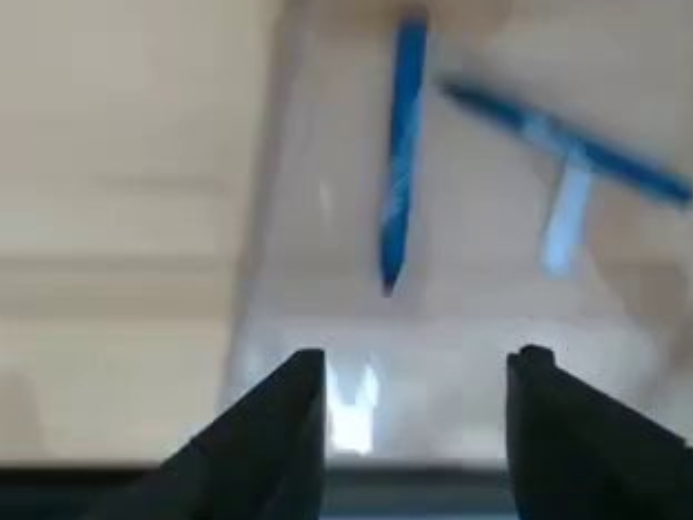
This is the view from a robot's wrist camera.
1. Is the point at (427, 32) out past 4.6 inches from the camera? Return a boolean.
true
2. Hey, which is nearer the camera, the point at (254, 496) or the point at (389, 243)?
point at (254, 496)
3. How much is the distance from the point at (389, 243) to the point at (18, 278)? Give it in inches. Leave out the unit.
4.9
